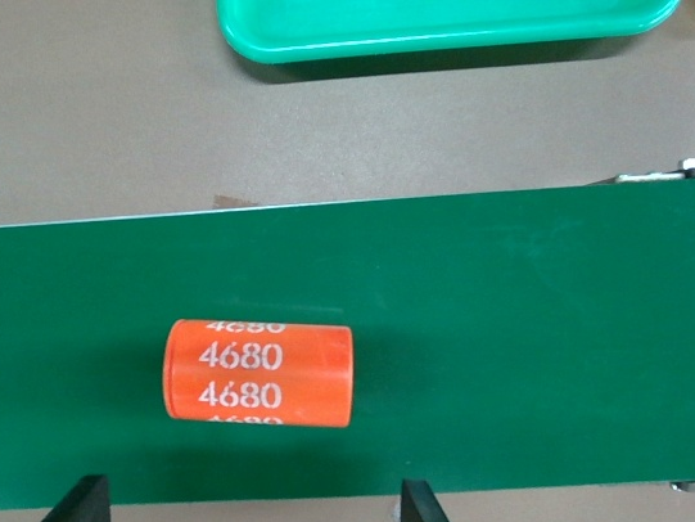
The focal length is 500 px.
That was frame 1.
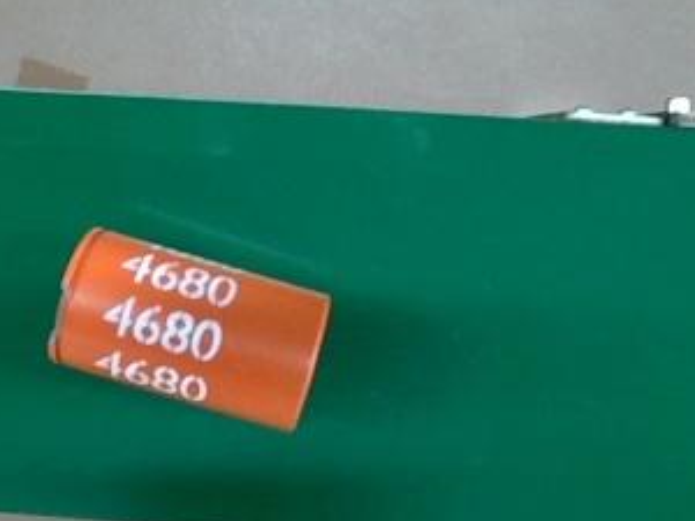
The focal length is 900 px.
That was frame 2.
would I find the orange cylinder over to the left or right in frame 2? left
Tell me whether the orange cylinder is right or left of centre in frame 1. left
